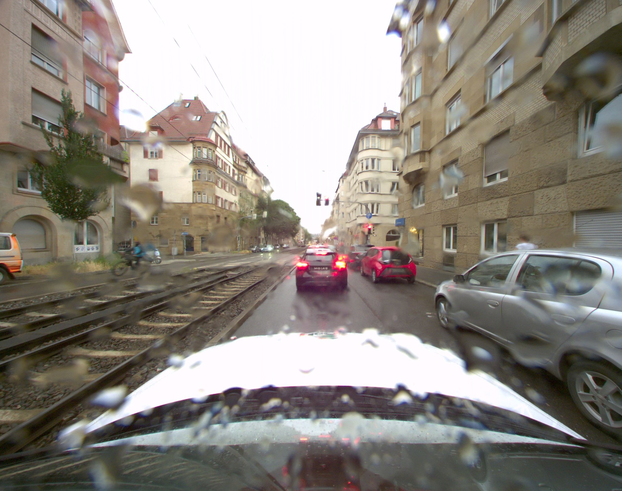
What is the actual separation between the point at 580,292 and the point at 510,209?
24.9ft

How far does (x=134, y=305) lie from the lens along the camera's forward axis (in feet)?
18.6

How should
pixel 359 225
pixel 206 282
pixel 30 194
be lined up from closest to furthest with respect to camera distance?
pixel 206 282
pixel 30 194
pixel 359 225

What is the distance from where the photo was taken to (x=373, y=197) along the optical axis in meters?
33.7

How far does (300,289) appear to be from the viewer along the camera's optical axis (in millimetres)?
7683

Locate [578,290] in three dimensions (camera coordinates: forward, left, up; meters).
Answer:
(2.12, -2.39, -0.41)

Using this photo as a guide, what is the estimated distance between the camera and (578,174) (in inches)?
237

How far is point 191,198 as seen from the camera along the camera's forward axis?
113 ft

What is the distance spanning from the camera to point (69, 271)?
1111 centimetres

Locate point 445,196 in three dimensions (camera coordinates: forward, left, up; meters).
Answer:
(12.55, -7.01, 2.52)

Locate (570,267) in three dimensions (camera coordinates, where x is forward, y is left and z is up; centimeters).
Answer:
(234, -256, -23)

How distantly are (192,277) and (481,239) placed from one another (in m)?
13.5

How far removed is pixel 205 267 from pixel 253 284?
7982 mm

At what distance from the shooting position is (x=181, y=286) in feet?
29.2

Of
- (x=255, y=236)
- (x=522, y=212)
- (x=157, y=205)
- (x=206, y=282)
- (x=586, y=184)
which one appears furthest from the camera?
(x=255, y=236)

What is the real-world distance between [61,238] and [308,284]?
17.5 metres

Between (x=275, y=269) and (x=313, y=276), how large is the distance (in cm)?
848

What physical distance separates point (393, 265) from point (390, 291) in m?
0.99

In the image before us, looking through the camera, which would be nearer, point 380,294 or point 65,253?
point 380,294

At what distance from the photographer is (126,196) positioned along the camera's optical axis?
37.6m

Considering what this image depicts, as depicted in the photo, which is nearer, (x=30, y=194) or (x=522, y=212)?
(x=522, y=212)

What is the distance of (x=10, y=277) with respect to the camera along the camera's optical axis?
8.99 metres

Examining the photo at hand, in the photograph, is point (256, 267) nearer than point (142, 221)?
Yes
